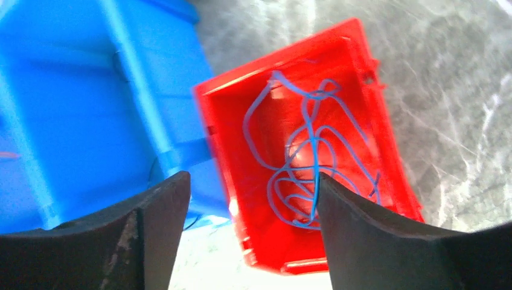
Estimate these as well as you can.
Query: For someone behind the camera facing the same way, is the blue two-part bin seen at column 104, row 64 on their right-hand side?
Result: no
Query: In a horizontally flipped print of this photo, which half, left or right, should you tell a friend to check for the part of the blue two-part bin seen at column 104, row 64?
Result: right
